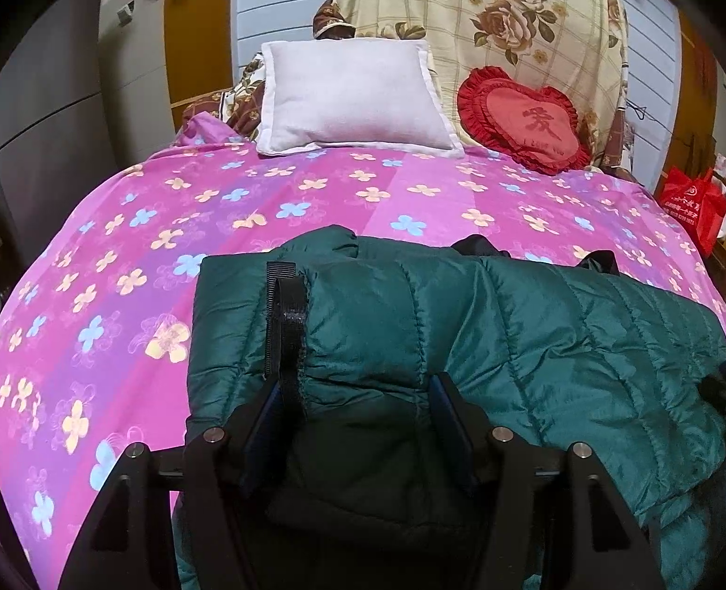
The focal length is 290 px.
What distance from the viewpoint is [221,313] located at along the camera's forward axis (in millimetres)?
131

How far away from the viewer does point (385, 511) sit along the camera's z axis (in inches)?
3.04

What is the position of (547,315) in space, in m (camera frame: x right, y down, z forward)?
(0.090, 0.009, 0.121)

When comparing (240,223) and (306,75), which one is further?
(306,75)

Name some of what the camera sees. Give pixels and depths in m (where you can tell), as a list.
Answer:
- black strap (286, 318): 0.106 m
- pink flowered cover (127, 271): 0.231 m
- white pillow (352, 93): 0.470 m
- red bag (693, 206)
- dark green quilted jacket (502, 327): 0.120 m
- red heart cushion (525, 121): 0.604 m

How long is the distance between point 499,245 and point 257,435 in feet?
0.916

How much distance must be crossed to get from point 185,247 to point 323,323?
23.2 centimetres

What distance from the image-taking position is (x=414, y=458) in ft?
0.308

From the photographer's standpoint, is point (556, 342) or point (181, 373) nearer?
point (556, 342)

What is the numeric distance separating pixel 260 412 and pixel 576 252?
365mm

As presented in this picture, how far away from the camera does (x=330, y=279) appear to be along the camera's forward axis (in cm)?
12.1

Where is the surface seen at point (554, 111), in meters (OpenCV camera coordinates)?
(0.587, -0.571, 0.601)

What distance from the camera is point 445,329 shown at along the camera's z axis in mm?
119

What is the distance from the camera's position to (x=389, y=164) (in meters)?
0.428

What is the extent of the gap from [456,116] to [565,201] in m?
0.443

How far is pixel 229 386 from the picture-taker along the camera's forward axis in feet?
0.355

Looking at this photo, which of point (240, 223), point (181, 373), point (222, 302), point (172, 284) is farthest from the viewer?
point (240, 223)

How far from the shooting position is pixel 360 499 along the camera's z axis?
8.0cm
